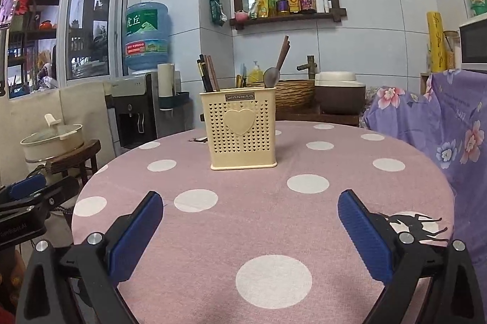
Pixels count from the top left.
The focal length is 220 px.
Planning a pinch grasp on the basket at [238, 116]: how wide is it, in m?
0.130 m

